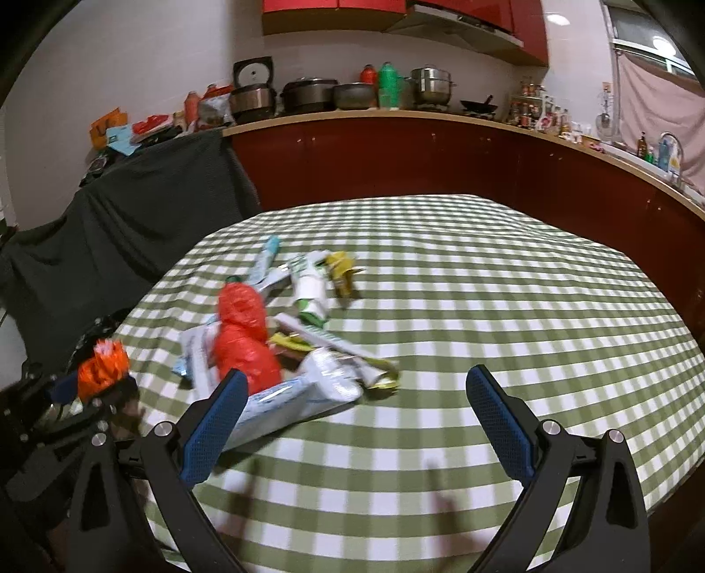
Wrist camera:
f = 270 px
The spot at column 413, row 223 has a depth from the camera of 17 inches.
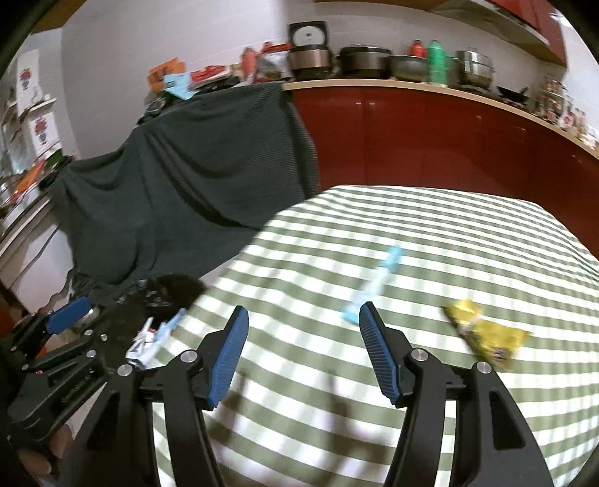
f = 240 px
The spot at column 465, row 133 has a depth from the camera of 38 inches.
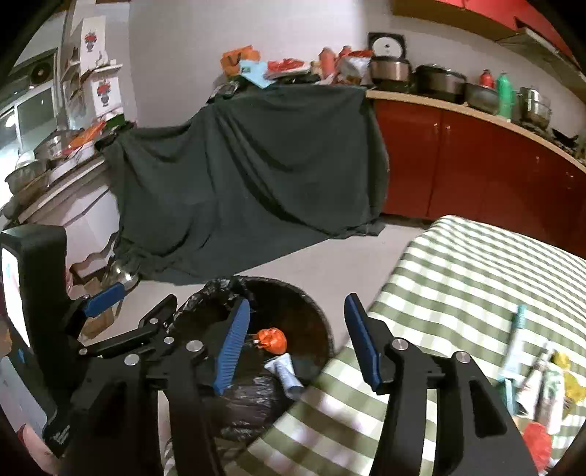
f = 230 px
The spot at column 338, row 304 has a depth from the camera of 36 inches.
